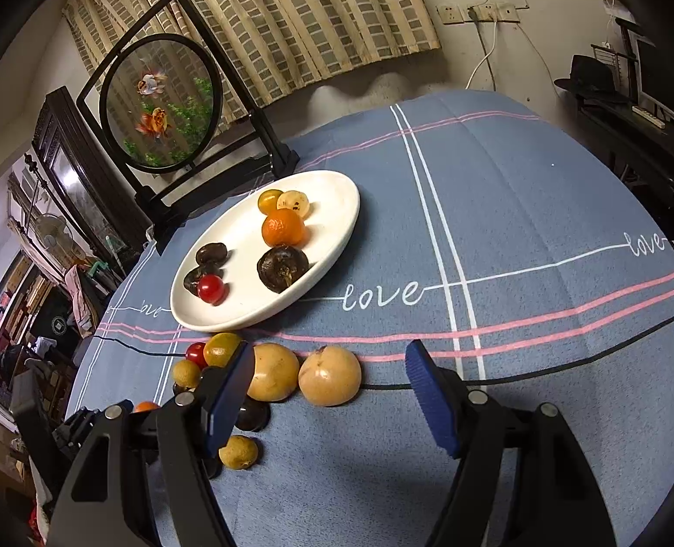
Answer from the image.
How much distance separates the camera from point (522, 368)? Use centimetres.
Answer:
about 11.9 cm
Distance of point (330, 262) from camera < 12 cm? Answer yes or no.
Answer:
no
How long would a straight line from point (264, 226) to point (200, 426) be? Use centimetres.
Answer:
about 23.1 cm
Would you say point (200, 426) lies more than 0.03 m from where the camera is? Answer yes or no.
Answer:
yes
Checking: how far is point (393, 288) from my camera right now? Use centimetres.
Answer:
about 20.2 cm
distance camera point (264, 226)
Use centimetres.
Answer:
about 26.9 cm
